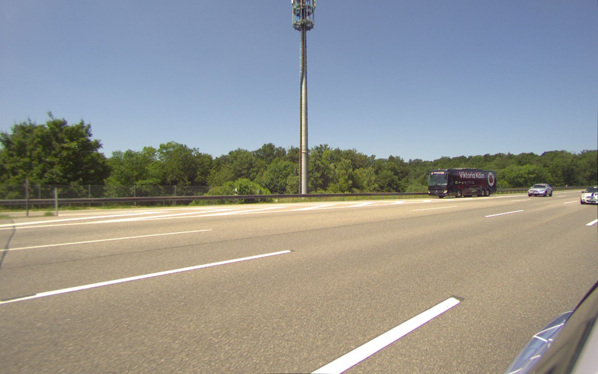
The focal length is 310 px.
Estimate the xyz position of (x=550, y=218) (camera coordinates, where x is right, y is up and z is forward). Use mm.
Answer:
(11041, -1467, 13338)

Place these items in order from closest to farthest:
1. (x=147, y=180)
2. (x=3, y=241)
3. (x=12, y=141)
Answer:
(x=3, y=241) → (x=12, y=141) → (x=147, y=180)

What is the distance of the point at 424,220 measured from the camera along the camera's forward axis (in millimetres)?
12380

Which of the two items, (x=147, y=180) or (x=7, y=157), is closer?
(x=7, y=157)

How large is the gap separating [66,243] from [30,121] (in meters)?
23.7

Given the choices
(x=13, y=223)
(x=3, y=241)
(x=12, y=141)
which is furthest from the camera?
(x=12, y=141)

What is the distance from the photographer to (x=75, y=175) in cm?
2381

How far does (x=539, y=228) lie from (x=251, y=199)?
73.8 ft

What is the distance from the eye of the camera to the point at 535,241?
8131mm

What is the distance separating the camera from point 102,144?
25224 mm

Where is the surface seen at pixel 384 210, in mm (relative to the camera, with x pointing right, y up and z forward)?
(4894, -1407, 16876)

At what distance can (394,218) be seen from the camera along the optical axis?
42.8ft

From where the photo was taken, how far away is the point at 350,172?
79735 millimetres

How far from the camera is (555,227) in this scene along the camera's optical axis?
35.5ft

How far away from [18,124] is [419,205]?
29.4 m

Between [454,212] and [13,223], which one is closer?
[13,223]

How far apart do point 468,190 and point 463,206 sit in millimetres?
20048

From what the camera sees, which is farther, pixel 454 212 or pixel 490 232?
pixel 454 212

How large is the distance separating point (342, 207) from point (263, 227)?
30.8 ft

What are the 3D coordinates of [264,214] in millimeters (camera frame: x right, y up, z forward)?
(-1391, -1358, 14135)

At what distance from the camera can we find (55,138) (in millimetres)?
23118

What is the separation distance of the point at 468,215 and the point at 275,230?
10.2 m

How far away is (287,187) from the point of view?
64.1 metres
